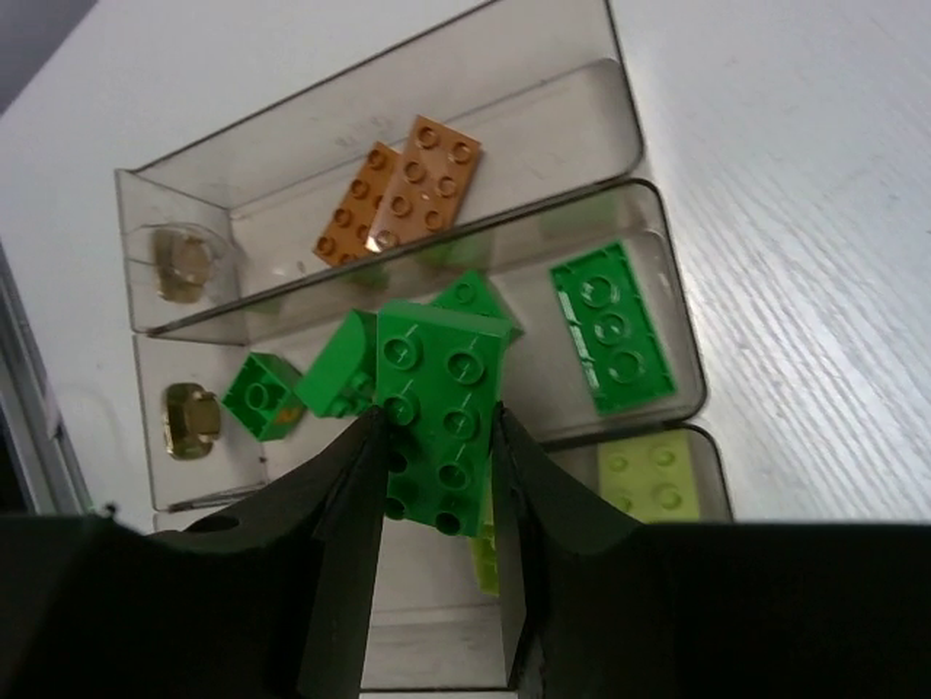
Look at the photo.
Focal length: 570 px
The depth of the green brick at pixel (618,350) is 22.4 cm.
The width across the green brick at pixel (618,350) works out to 3.1 cm.
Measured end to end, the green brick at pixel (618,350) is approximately 6.3 cm.
